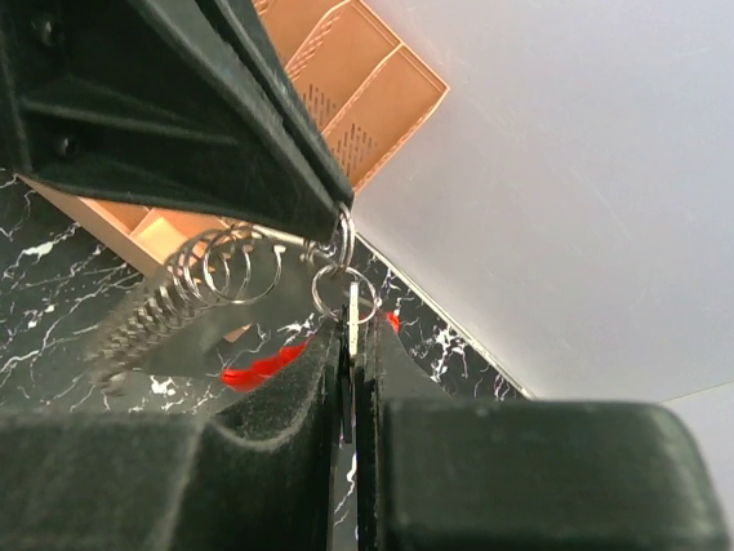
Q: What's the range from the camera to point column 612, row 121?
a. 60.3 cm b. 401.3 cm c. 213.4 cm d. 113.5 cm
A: a.
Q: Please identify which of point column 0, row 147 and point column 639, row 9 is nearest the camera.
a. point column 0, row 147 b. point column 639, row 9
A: a.
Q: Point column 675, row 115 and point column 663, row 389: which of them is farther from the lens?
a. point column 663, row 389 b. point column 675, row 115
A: a.
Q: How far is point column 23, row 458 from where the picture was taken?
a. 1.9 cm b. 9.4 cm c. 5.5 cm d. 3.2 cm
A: d.
